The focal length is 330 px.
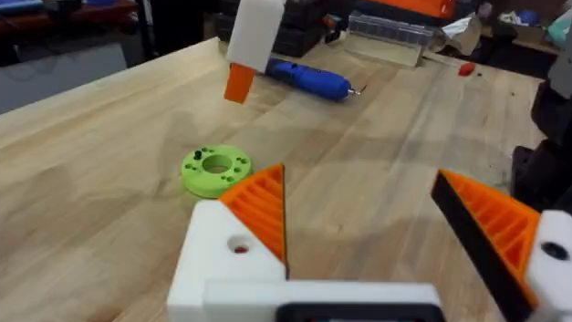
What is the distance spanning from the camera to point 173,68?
0.690 meters

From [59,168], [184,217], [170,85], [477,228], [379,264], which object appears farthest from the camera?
[170,85]

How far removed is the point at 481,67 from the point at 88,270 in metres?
0.921

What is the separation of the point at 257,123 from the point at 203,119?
88mm

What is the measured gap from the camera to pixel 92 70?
1.449 m

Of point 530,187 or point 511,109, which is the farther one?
point 511,109

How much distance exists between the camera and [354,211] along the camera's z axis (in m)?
0.401

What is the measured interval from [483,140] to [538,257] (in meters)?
0.512

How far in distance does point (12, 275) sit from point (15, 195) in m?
0.117

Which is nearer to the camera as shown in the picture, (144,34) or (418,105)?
(418,105)

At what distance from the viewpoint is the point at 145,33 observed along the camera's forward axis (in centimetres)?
256.8

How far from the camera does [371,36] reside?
0.807 m

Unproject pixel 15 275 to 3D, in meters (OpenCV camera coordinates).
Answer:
(-0.249, 0.105, 0.301)

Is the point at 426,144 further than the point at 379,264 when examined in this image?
Yes

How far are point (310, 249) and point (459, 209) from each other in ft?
0.708

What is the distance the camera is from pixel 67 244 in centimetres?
33.2

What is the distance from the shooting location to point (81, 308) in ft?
0.924

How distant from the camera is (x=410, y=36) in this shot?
30.21 inches

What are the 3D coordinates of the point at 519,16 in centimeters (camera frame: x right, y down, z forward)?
(114.7, -70.8, 165.0)

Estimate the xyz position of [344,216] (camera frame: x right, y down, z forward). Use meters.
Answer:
(0.069, 0.066, 0.393)

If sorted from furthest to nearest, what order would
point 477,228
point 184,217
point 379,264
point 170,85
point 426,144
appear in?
point 170,85
point 426,144
point 184,217
point 379,264
point 477,228

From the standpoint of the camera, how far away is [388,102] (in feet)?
2.112

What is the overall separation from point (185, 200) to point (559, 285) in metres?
0.355
